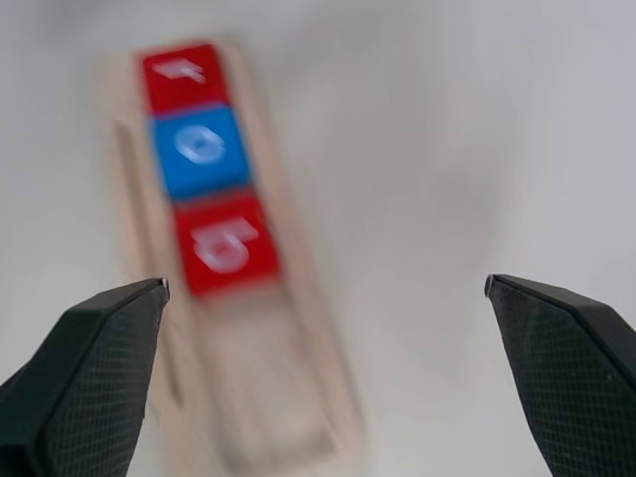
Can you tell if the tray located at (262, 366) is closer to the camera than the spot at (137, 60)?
Yes
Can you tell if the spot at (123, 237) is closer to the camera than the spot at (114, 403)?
No
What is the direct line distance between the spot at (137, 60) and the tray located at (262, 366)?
12.7 cm
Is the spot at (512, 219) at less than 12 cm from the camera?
No
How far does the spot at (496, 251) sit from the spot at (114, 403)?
13.5 cm
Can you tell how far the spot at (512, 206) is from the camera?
17.4 cm
